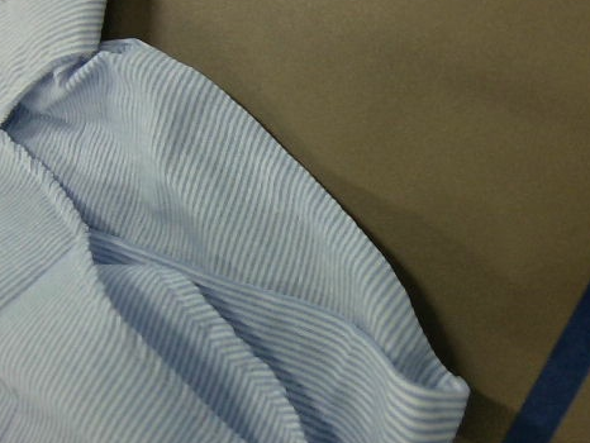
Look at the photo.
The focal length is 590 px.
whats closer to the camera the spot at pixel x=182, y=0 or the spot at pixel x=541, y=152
spot at pixel x=541, y=152
